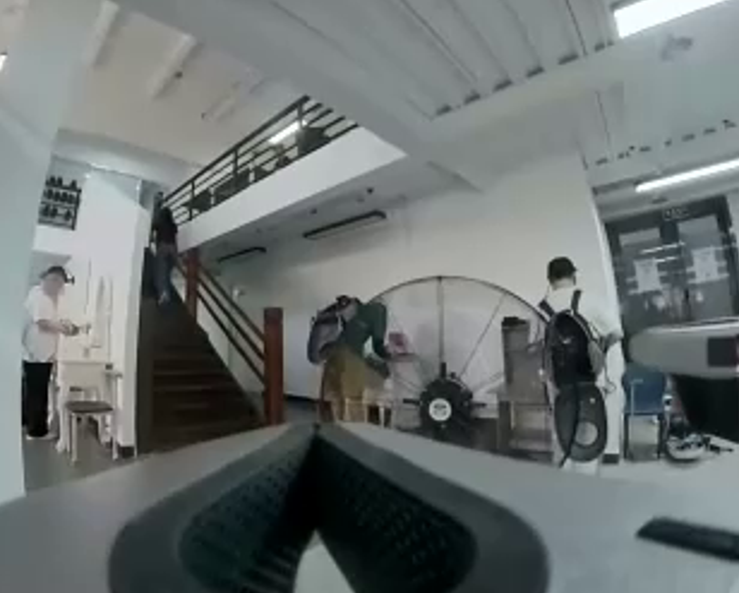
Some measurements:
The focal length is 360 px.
1. i need the depth for the spot at pixel 238,394
Measure in m. Tell me briefly.
Maybe 4.1 metres.
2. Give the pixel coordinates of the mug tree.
This photo doesn't show any mug tree.
3. distance from camera to the spot at pixel 622,414, in m? Tell me briefly.
3.1 metres.
